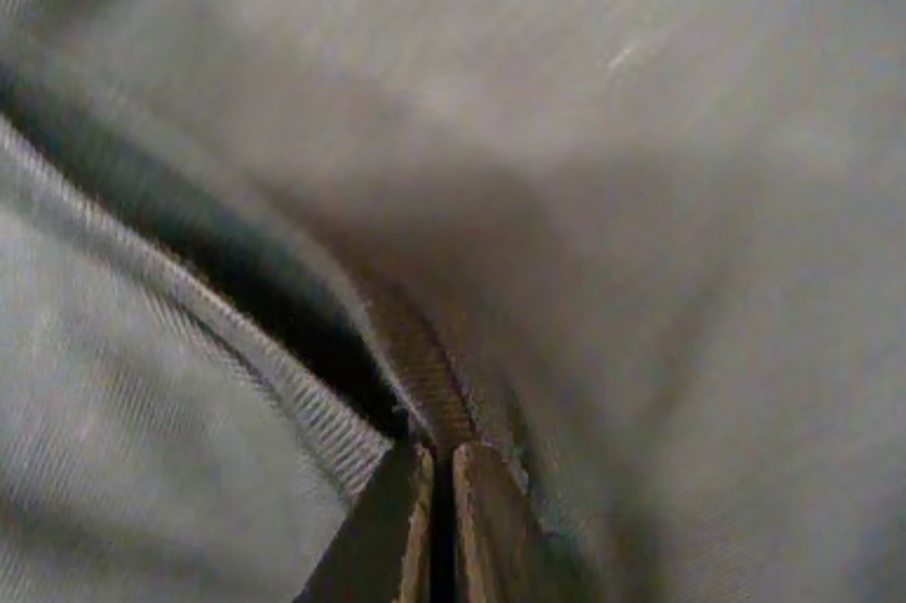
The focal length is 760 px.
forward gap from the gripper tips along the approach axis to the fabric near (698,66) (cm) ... 7.1
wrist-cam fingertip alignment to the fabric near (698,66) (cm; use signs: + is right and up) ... [4.9, 3.5]
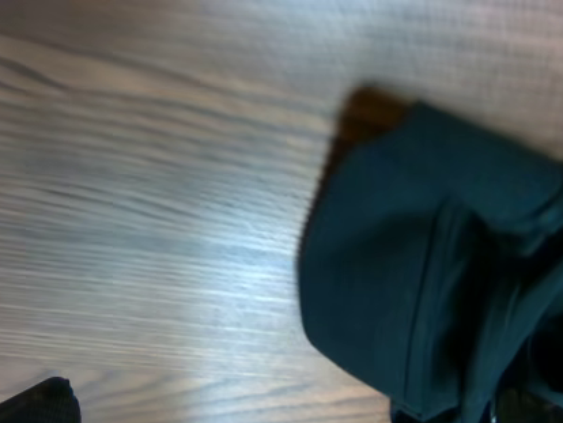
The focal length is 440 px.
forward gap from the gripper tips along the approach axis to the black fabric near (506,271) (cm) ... 8.9
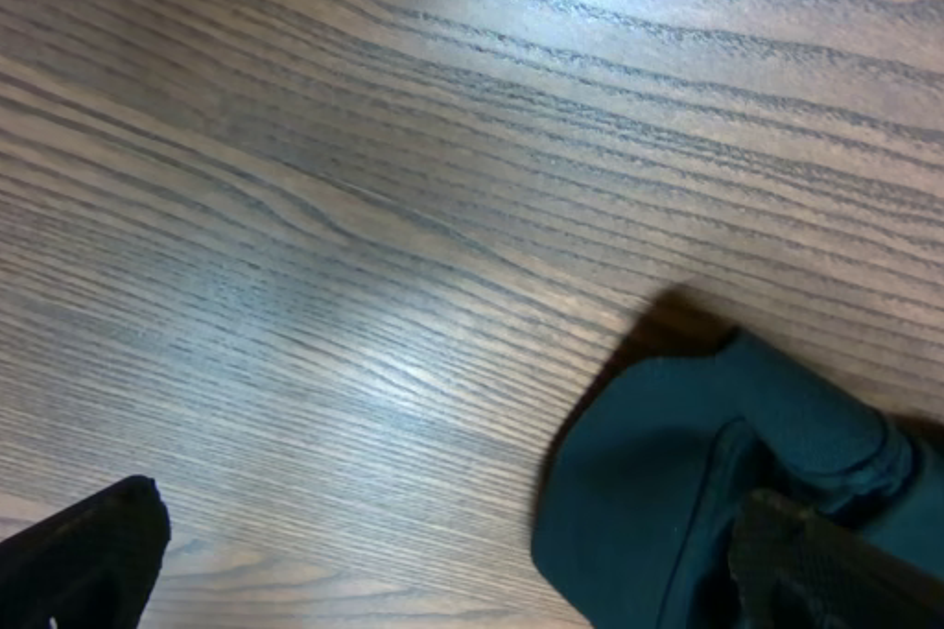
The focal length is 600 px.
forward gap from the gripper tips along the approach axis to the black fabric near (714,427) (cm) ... 10.7
